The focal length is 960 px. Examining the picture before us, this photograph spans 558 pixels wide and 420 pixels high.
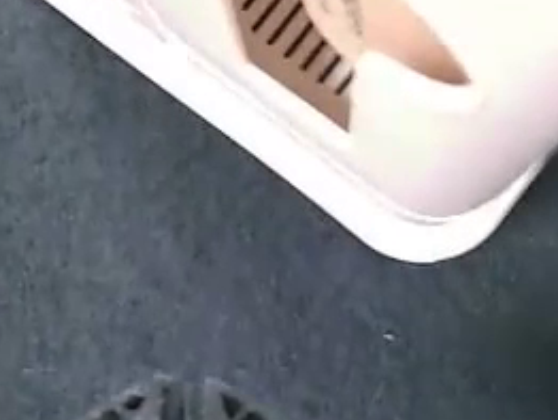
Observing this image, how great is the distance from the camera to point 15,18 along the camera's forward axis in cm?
22.3

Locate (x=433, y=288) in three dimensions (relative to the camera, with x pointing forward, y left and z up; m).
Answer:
(0.209, -0.034, -0.017)

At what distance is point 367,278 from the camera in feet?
0.690

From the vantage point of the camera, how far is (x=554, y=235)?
8.28 inches

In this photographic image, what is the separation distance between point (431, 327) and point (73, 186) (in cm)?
8.6

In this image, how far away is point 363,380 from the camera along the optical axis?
0.679 feet

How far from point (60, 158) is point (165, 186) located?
25 millimetres

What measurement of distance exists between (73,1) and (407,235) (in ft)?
0.302

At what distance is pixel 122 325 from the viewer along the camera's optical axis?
21.1 centimetres

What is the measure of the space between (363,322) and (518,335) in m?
0.034

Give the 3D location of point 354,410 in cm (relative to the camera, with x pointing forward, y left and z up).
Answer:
(20.6, -1.6, -4.3)

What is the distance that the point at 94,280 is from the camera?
0.213 m

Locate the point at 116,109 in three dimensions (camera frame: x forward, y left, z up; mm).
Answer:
(219, 37, 22)

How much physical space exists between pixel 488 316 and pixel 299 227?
0.046 m

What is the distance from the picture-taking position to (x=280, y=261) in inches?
8.34

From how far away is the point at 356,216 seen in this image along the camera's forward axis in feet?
0.690

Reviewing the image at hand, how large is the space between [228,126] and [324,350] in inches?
2.13

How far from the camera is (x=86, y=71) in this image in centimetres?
22.1
